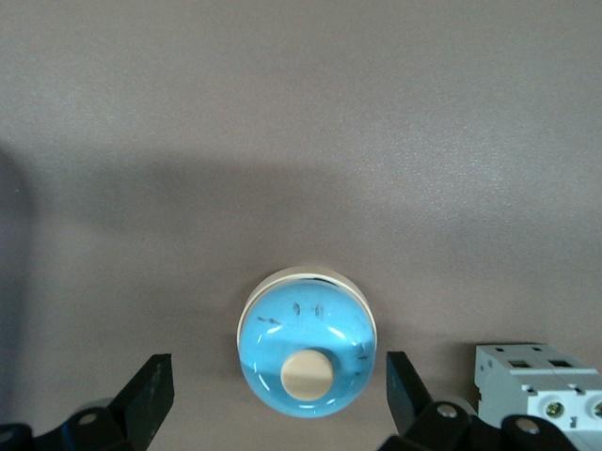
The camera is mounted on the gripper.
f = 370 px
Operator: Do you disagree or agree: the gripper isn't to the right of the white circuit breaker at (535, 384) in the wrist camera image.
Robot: agree
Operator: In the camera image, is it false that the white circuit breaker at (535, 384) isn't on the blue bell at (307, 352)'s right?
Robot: yes
